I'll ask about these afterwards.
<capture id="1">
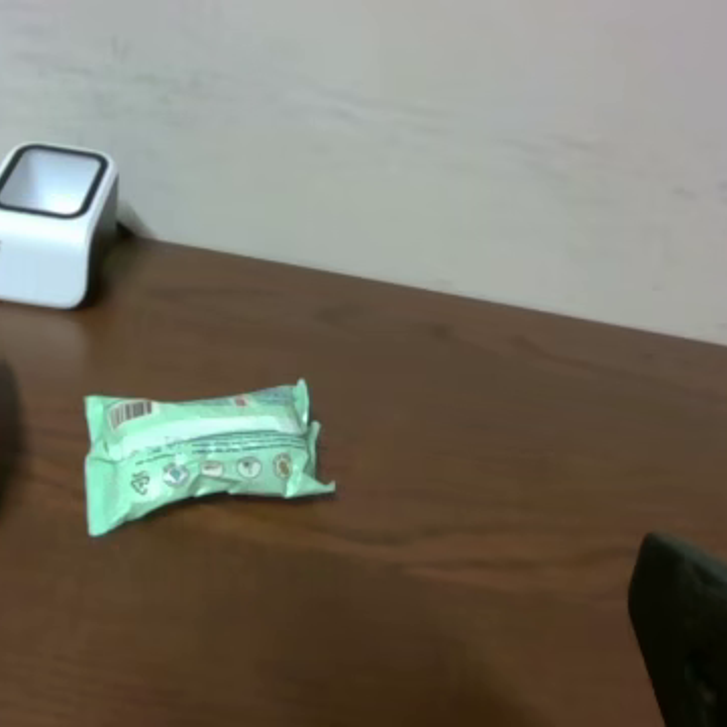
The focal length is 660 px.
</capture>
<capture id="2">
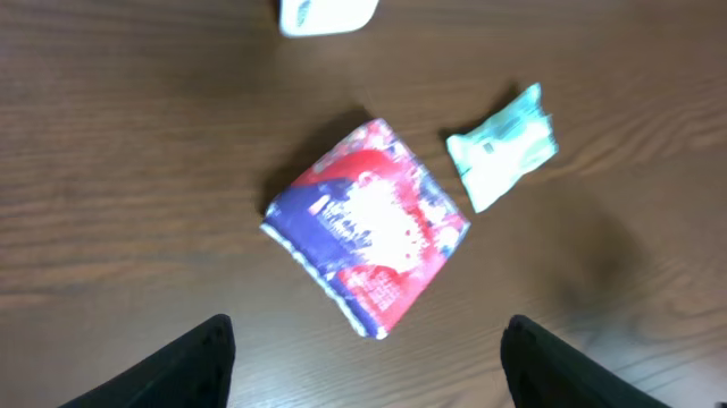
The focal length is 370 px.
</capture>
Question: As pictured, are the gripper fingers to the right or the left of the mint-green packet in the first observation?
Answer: right

